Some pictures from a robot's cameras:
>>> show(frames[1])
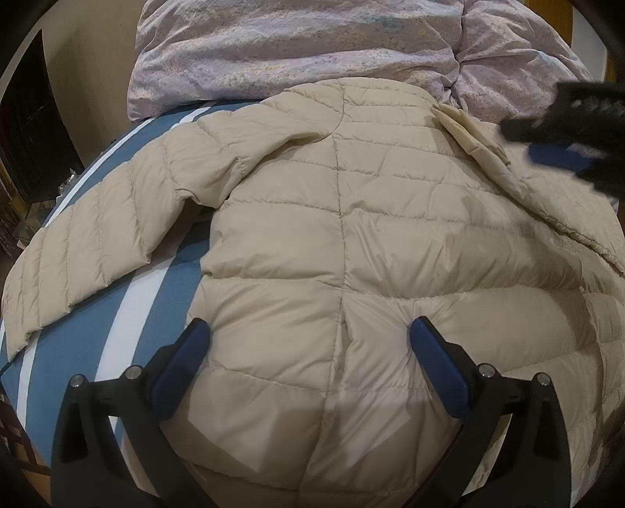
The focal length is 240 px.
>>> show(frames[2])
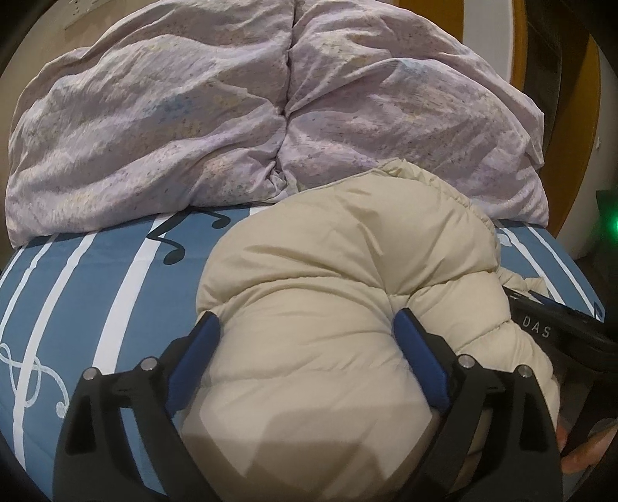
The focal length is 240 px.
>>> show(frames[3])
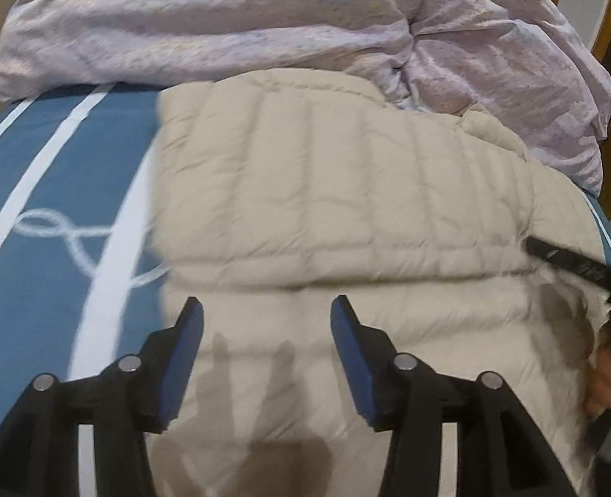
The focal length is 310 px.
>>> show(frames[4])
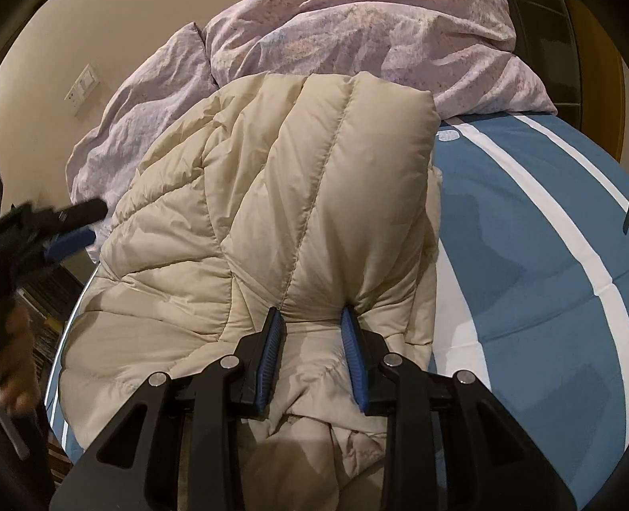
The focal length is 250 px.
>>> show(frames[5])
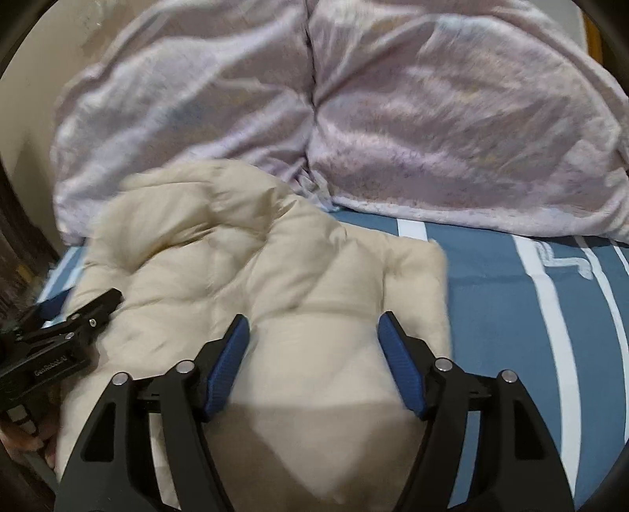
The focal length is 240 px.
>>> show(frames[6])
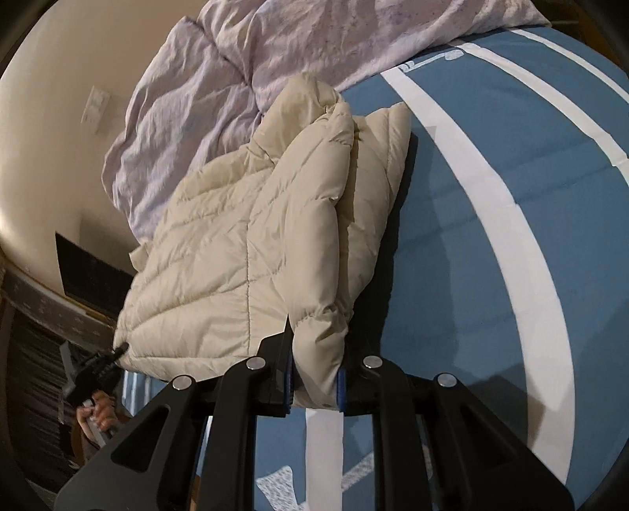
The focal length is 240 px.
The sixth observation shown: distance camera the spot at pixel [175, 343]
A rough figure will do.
6 inches or so.
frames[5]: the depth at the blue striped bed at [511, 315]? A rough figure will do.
The camera is 6 inches from the blue striped bed at [511, 315].
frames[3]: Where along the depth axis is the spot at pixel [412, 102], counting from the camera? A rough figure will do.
It's 15 inches away.
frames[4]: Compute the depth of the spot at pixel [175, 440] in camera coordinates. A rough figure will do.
I'd say 2 inches.
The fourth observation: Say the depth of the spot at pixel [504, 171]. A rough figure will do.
7 inches from the camera.
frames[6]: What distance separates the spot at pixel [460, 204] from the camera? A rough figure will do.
It's roughly 5 inches from the lens.
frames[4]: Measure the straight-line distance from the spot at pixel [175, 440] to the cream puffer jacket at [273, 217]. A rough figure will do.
Somewhere around 4 inches.
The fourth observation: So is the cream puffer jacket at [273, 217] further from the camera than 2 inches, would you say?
Yes
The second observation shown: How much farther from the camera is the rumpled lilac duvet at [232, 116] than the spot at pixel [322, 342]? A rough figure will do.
6 inches behind.
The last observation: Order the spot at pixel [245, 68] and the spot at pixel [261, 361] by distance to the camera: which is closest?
Looks like the spot at pixel [261, 361].
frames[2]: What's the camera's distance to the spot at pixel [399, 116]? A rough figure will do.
Roughly 9 inches.
